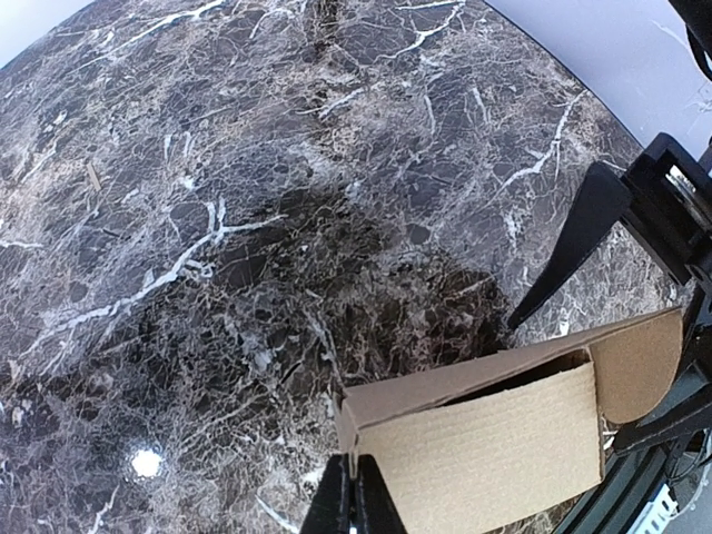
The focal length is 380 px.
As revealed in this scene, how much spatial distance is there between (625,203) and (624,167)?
28.6 centimetres

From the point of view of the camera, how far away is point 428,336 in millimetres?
245

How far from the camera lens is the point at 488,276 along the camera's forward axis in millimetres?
261

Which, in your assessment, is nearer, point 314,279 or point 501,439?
point 501,439

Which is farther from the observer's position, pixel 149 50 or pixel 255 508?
pixel 149 50

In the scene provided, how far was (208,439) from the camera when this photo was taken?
0.213m

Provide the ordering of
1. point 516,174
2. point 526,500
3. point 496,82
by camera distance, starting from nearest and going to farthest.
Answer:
point 526,500 → point 516,174 → point 496,82

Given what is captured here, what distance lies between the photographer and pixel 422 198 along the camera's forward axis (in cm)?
27.2

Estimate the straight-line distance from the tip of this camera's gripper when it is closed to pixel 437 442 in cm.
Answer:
4.5

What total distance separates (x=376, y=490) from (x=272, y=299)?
180 millimetres

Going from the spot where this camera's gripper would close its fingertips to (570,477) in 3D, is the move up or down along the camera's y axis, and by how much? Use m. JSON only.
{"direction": "down", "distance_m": 0.033}

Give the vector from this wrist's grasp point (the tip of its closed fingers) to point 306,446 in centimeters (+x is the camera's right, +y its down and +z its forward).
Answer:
(-2.7, 5.6, 12.6)

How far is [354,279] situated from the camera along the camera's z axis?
25.0cm

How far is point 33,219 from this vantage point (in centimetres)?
23.6

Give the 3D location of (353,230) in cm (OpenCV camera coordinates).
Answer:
(0.5, -2.6, 25.9)

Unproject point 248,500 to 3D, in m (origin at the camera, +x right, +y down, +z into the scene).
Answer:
(-0.061, 0.145, 0.205)

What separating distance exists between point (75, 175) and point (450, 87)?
0.330 meters

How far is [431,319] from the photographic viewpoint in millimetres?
248

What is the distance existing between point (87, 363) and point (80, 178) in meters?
0.146

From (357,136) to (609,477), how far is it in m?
0.344

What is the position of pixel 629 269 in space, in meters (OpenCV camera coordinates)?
(0.253, 0.001, 0.278)

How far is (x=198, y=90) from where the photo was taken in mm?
281

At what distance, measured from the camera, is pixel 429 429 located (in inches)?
4.93

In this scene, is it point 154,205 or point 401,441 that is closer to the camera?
point 401,441

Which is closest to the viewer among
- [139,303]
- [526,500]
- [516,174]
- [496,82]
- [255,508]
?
[526,500]

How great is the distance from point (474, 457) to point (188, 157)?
26.5cm

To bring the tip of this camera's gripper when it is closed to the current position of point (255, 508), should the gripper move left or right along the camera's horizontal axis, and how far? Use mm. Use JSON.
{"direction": "left", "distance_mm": 60}
